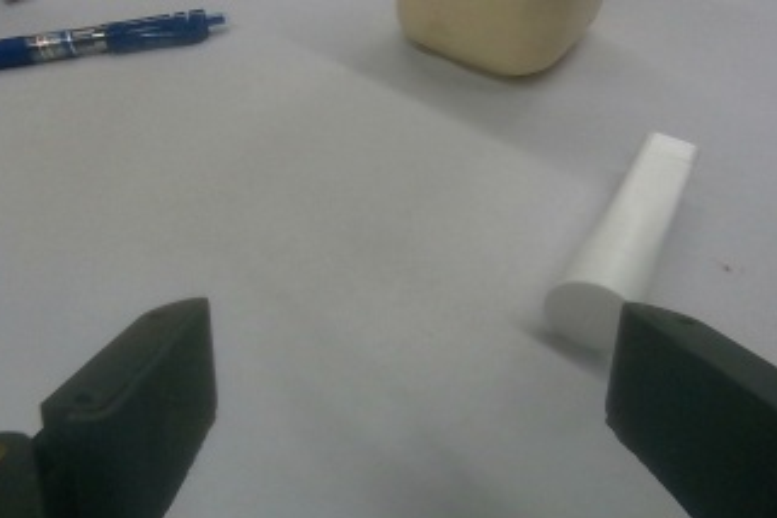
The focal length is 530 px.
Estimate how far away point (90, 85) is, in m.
0.243
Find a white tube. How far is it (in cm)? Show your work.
Position in the image: (623, 238)
Edge pixels: (598, 222), (657, 259)
Apparent size = √((657 − 598)² + (259 − 222)²) = 70 px
Physical size ≈ 2.0 cm
Distance from the camera = focal length × physical size ÷ apparent size = 530 × 2.0 ÷ 70 = 15.1 cm
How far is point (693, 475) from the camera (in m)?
0.077
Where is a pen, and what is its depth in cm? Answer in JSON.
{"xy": [64, 44], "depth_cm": 25.2}
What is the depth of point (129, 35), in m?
0.256
